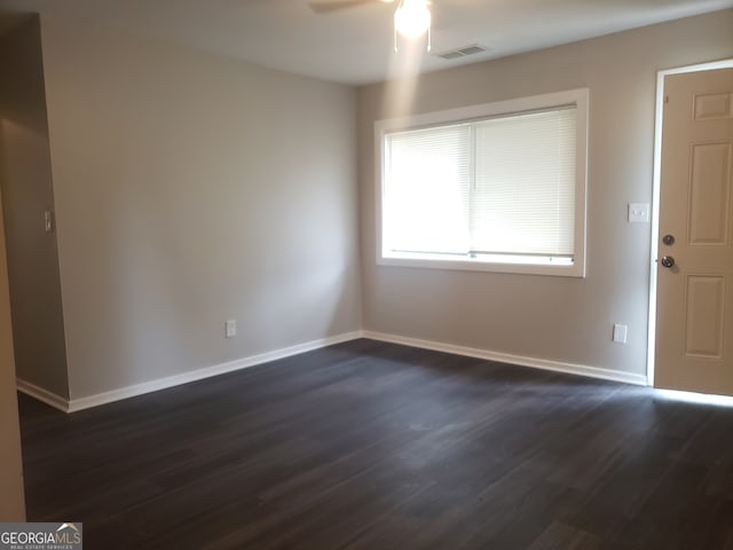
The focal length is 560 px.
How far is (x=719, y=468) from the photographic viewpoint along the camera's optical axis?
269 cm

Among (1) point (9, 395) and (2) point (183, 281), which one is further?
(2) point (183, 281)

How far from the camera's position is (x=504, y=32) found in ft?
12.6

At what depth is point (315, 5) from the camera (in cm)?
327

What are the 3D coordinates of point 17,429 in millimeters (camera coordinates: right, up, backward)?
(-950, -420, -1537)

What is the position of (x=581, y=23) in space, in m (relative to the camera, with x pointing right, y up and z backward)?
(1.40, 1.64, -3.68)

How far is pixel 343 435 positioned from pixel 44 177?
247 cm

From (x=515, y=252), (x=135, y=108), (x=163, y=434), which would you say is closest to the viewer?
(x=163, y=434)

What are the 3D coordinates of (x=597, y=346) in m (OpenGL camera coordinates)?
(1.70, -0.53, -4.16)

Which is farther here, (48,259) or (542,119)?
(542,119)

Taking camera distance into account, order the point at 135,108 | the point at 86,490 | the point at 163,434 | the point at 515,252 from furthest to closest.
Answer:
the point at 515,252, the point at 135,108, the point at 163,434, the point at 86,490

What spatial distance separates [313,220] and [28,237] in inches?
88.4

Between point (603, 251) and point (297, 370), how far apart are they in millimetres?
2482

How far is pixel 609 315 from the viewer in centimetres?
407

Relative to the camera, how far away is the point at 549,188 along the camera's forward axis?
4.32 metres

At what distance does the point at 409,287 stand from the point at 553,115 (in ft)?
6.41

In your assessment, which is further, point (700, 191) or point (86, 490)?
point (700, 191)

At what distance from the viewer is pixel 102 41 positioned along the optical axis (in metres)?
3.64

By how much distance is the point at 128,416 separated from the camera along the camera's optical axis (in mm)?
3527

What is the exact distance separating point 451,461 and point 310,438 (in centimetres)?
80

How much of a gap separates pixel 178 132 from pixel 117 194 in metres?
0.65

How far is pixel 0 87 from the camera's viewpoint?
3.87m

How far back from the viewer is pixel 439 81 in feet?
15.9
